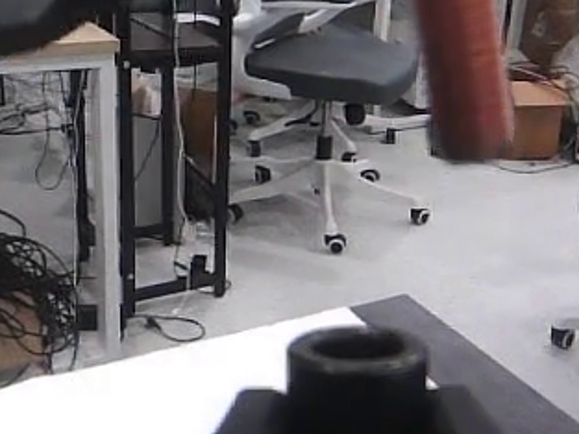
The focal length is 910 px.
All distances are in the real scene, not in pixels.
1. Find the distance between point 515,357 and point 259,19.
1.08 meters
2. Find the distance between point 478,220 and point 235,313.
0.94 meters
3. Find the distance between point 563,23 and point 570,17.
0.04 meters
